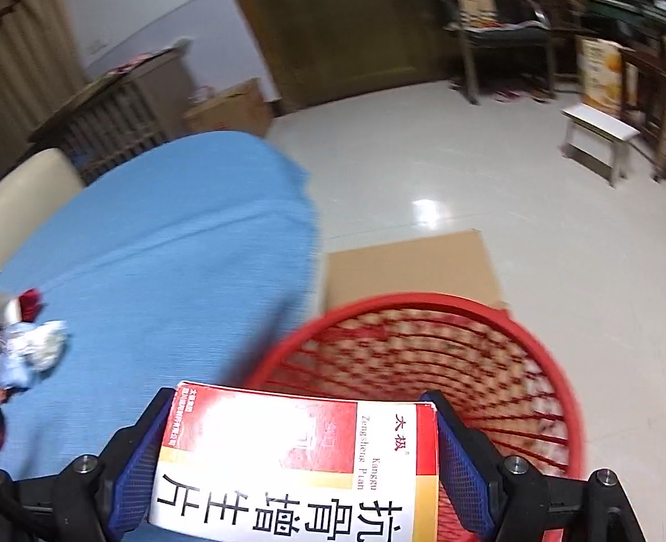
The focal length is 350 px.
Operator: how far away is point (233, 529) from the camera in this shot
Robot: The estimated depth of point (233, 529) from the camera is 0.07 m.
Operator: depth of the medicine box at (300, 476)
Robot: The camera sees the medicine box at (300, 476) at a depth of 0.08 m.
